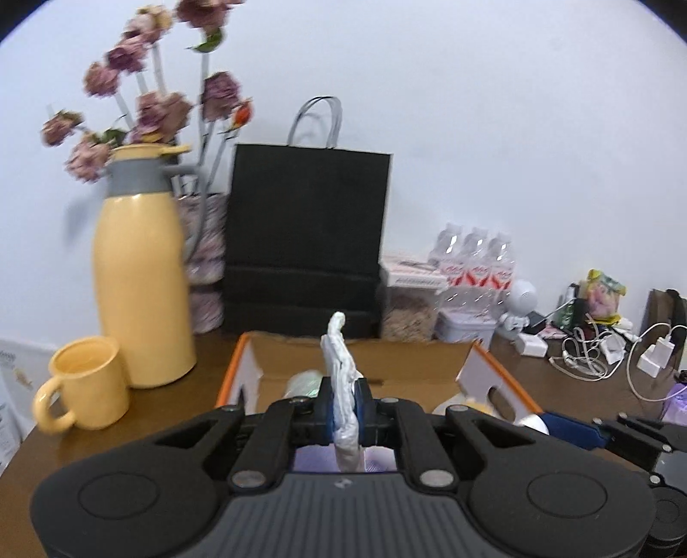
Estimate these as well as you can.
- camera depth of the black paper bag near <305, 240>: 19.4 in
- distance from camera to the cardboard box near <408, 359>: 17.3 in
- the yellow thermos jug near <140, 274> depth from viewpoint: 12.6 in
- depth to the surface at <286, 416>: 3.6 in
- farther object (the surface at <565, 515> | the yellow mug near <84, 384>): the yellow mug near <84, 384>
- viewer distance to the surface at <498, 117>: 21.0 in
